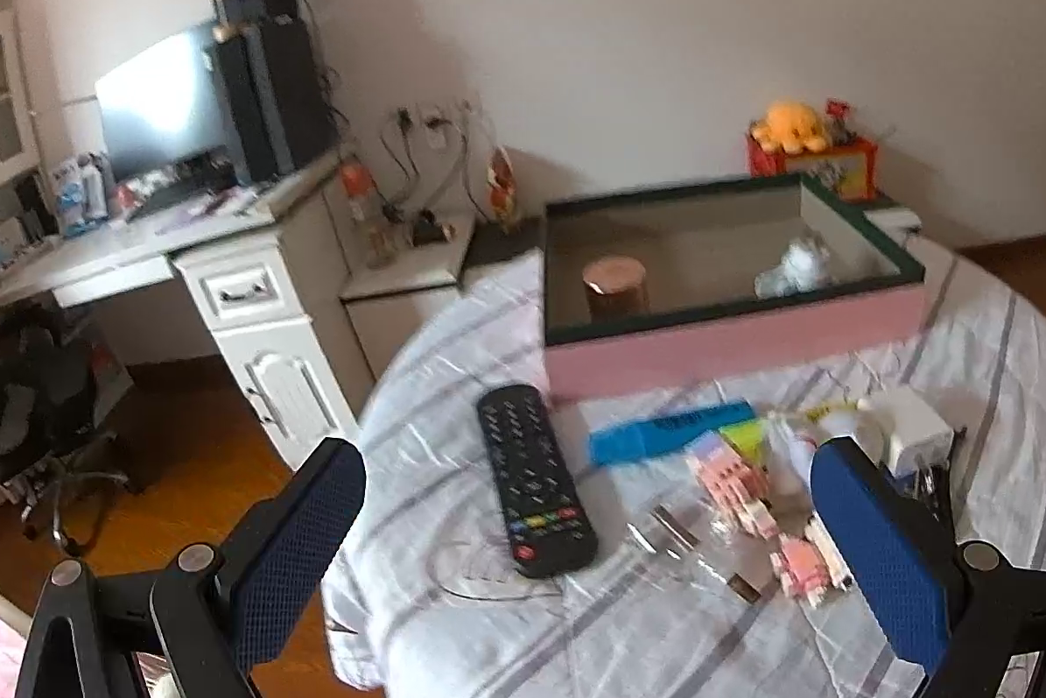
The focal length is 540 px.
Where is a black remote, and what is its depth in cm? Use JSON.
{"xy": [540, 482], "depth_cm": 28.2}
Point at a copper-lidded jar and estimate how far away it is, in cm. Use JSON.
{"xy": [616, 288], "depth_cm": 37.4}
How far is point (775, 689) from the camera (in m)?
0.165
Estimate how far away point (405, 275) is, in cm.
121.0
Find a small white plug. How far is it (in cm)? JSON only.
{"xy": [915, 432], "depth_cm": 23.8}
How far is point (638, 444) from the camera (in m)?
0.297
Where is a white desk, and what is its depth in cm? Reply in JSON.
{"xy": [159, 244], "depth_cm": 90.8}
